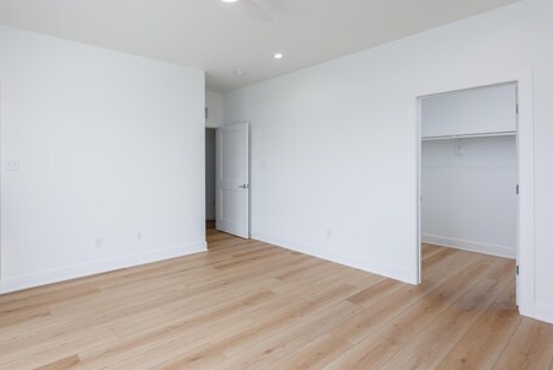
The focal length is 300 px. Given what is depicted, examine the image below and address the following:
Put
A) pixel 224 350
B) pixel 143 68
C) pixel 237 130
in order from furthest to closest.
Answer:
pixel 237 130
pixel 143 68
pixel 224 350

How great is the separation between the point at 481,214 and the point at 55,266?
5.85 metres

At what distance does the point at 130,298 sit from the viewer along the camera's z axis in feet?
9.62

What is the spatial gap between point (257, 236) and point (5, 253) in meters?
3.59

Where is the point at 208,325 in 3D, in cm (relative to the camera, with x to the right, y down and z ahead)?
(-60, 116, 255)

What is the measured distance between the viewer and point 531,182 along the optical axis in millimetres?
2996

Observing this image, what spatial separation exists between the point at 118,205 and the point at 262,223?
2485mm

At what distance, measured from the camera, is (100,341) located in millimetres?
2209

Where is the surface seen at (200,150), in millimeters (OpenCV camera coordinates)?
(-1211, -543, 4531)

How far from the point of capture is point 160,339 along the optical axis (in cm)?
229

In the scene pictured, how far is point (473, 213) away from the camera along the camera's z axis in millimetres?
5142

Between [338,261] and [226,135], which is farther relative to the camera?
[226,135]

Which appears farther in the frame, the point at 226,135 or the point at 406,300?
the point at 226,135

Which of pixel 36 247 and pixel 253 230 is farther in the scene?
pixel 253 230

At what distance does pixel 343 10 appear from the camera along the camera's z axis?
2835mm

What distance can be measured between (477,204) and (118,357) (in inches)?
204

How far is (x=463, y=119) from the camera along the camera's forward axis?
16.0 ft

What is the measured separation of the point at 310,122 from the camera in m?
4.56

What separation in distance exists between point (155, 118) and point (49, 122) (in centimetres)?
128

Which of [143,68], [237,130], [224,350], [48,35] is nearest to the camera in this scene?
[224,350]

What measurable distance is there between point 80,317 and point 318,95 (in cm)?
389

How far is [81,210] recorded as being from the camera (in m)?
3.32

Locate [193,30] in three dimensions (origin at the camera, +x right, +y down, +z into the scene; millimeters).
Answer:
(-902, -1653, 3007)
